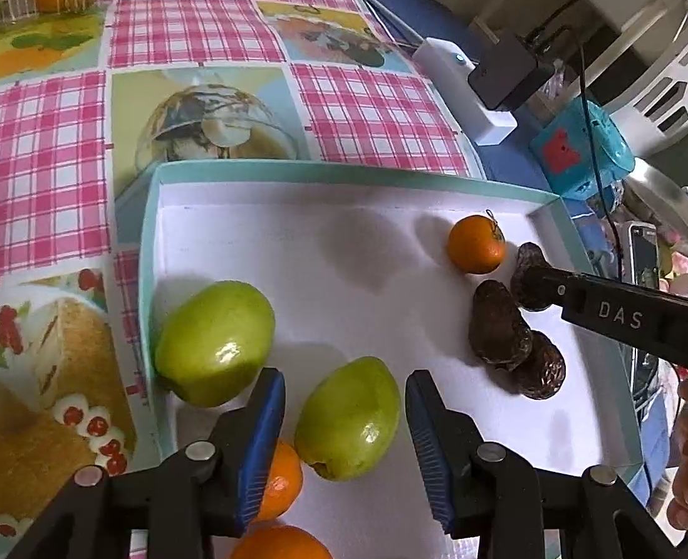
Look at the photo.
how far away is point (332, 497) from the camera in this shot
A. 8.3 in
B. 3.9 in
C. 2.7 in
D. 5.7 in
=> D
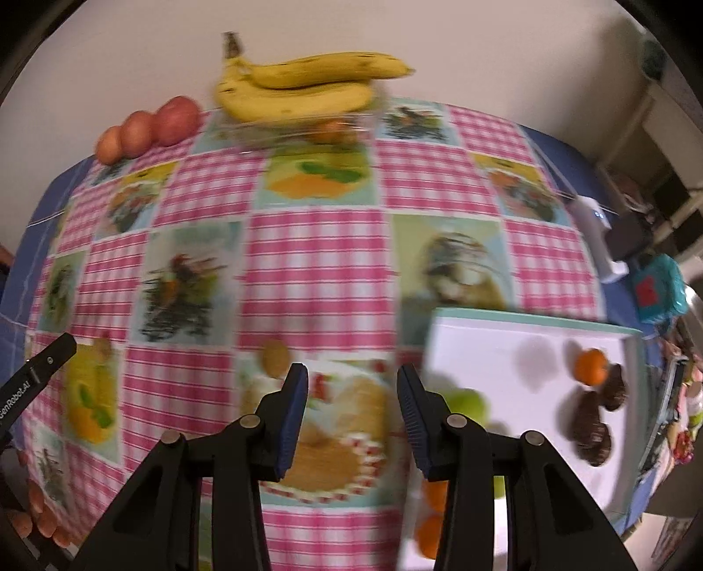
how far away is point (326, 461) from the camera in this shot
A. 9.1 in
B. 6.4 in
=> B
